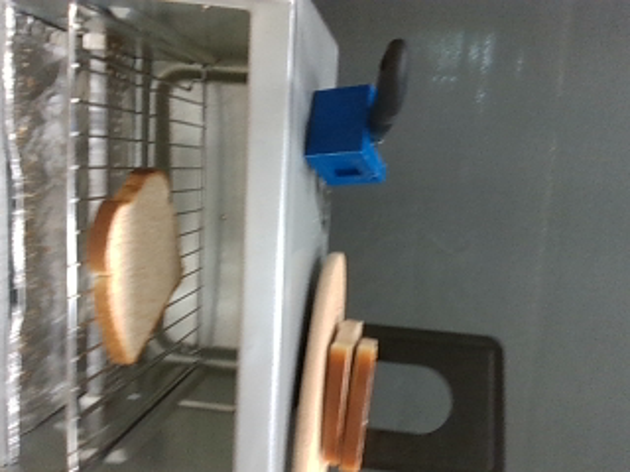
<question>depth of the spot at x=485, y=272 relative to the spot at x=28, y=42, how much more</question>
<answer>Relative to the camera, the spot at x=485, y=272 is deeper than the spot at x=28, y=42 by 26.4 cm.</answer>
<question>Need depth of the spot at x=10, y=368 from the camera.</question>
<answer>Seen from the camera, the spot at x=10, y=368 lies at a depth of 35.8 cm.</answer>
<question>The spot at x=434, y=335 vs the spot at x=337, y=362: is the first one farther from the camera?</question>
<answer>Yep.</answer>
